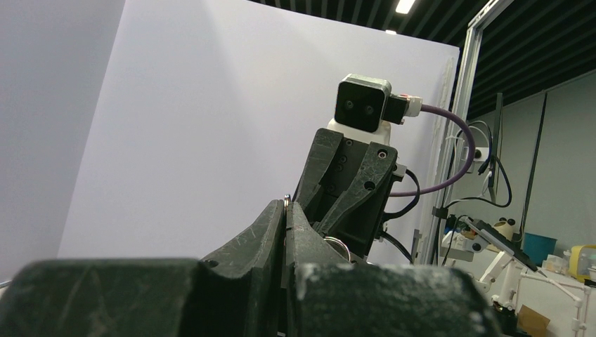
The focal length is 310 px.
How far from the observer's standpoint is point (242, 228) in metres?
0.87

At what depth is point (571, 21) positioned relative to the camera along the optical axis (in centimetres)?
256.1

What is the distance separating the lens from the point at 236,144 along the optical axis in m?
0.89

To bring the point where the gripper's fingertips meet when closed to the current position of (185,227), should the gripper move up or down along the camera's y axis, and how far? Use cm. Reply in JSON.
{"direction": "down", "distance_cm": 14.4}

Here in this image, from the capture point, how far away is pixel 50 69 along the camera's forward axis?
740 mm

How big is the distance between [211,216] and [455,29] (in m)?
3.14

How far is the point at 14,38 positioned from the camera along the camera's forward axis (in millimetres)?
650

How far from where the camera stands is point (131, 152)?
0.91 m

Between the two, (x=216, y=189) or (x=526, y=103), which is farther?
(x=526, y=103)

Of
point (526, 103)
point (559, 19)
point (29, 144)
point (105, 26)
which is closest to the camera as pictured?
point (29, 144)

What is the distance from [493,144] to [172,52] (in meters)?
0.90

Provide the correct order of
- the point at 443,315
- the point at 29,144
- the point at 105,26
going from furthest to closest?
the point at 105,26, the point at 29,144, the point at 443,315

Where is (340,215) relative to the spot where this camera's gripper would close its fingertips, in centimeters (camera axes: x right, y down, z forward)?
(3.4, 1.1, 4.8)

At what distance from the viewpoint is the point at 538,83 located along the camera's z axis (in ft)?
11.08

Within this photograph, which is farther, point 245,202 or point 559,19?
point 559,19

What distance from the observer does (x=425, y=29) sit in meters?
3.14

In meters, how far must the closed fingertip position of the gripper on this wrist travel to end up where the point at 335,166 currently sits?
0.11

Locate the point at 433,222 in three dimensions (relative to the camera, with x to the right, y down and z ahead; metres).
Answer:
(0.370, 0.135, 0.817)

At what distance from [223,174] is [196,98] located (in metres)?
0.24

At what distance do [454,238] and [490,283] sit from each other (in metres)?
0.55

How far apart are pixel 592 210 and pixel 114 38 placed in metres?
3.53

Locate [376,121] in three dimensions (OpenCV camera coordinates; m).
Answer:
(0.069, -0.044, 0.263)

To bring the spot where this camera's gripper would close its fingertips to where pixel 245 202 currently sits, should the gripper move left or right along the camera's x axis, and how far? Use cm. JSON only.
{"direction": "left", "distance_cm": 14.0}

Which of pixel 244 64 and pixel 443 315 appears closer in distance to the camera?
pixel 443 315

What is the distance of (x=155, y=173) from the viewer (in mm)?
897

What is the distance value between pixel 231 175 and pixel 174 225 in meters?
0.22

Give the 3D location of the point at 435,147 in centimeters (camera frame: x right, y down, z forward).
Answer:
(39.8, -7.0, 86.6)
